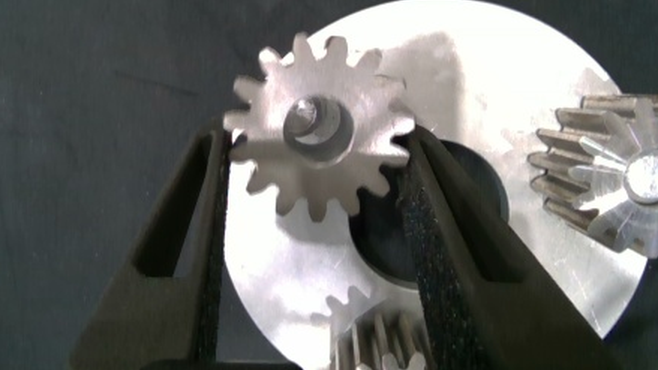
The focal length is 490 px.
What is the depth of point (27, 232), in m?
0.18
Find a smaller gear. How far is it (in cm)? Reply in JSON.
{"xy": [636, 165], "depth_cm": 12.6}
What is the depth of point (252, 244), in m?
0.17
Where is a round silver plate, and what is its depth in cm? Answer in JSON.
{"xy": [489, 66], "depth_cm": 15.2}
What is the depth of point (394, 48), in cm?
15.3
